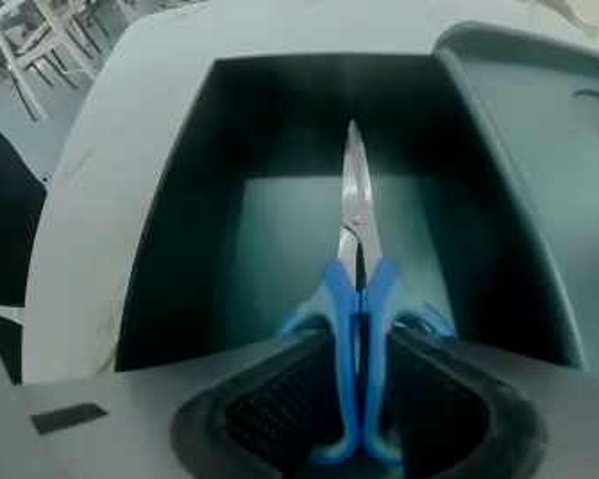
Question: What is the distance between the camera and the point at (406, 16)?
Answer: 23.4 cm

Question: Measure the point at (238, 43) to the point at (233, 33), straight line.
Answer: 2.7 cm

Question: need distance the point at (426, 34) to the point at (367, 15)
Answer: 7.6 cm

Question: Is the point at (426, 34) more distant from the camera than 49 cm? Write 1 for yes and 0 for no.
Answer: 0

